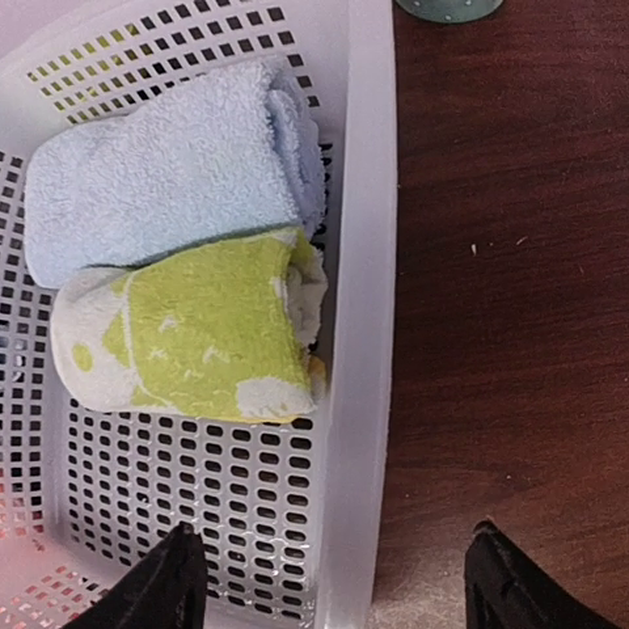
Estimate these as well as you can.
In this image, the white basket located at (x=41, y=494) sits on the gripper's left.
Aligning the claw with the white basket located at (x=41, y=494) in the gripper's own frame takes 187 millimeters left and 114 millimeters down.
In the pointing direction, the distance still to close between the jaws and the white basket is 100 millimeters.
